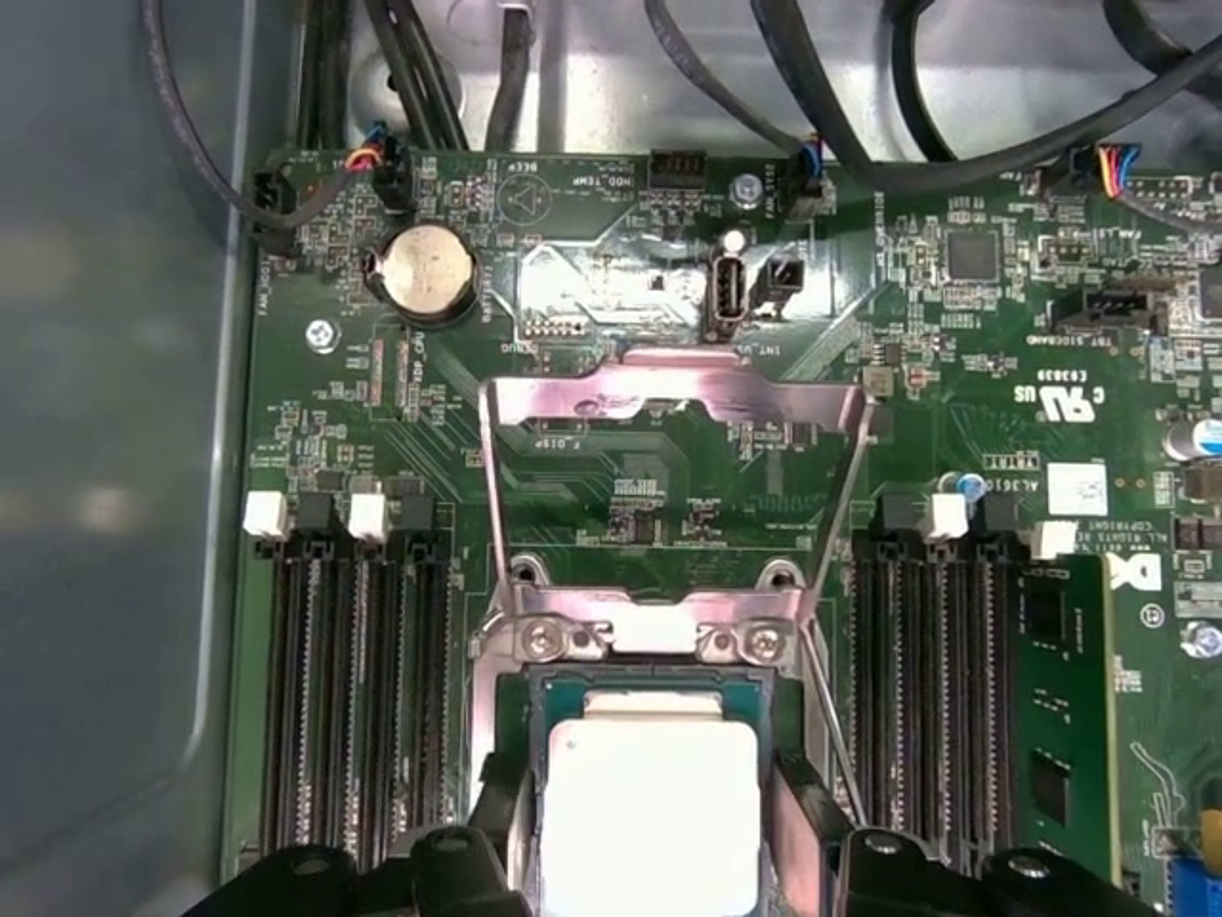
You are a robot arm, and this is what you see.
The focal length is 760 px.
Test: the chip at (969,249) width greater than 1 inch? no
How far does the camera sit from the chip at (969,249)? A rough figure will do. 7 inches
